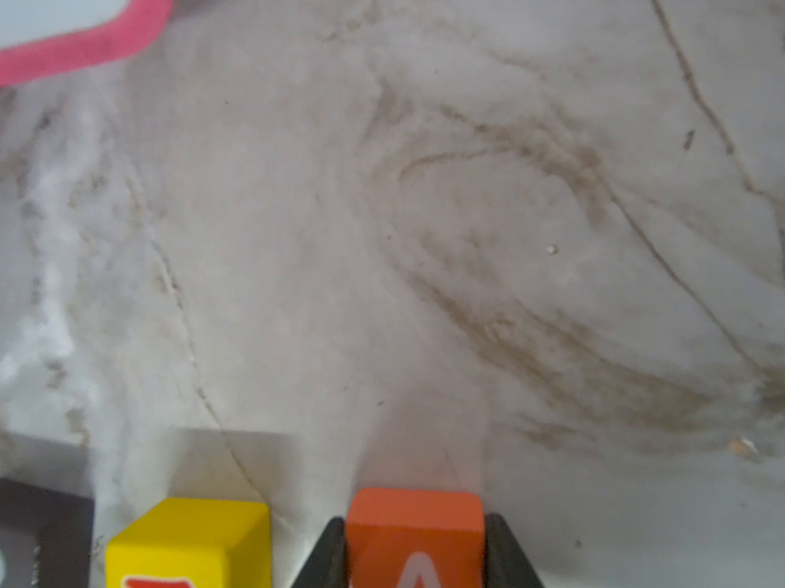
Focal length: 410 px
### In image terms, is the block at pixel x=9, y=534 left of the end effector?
Yep.

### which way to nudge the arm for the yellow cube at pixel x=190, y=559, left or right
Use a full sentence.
Horizontally, the yellow cube at pixel x=190, y=559 is offset from the gripper to the left.

